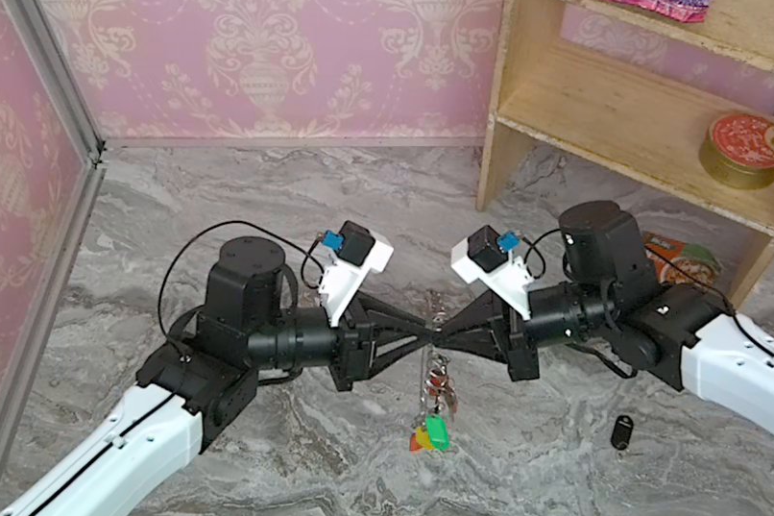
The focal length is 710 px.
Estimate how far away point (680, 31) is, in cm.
74.8
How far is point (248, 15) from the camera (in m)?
1.085
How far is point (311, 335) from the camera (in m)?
0.658
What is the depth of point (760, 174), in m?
0.880
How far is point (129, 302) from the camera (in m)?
1.034
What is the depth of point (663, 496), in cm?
85.5
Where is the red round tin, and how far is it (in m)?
(738, 151), 0.876 m
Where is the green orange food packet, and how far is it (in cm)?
(684, 261), 105.4 cm
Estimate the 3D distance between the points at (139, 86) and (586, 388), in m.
0.849
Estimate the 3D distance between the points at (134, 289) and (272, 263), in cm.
51.5
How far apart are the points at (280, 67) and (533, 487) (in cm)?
72.5
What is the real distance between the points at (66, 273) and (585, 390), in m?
0.773
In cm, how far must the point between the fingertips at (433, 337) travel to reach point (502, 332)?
7.9
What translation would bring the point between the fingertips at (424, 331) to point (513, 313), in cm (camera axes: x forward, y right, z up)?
-5.1, 8.1, 2.5
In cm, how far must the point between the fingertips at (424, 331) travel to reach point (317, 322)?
12.0
